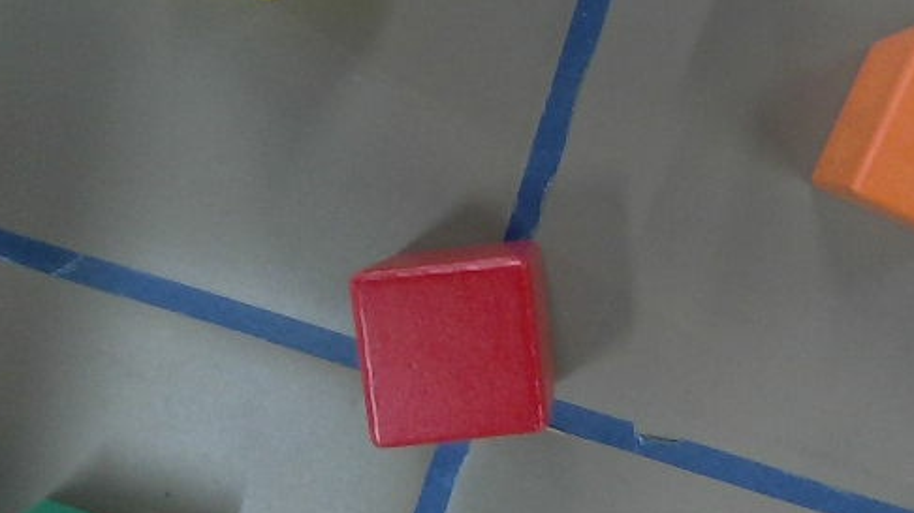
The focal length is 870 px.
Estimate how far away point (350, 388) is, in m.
0.289
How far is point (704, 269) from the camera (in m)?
0.282
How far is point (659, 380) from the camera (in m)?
0.286
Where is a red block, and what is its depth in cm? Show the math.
Position in the image: (448, 322)
Edge pixels: (360, 355), (547, 334)
Size in pixels = √((547 − 360)² + (355 − 334)²) = 188 px
Actual size ≈ 5.1 cm
Depth = focal length × actual size / size in pixels = 870 × 5.1 / 188 = 23.6 cm
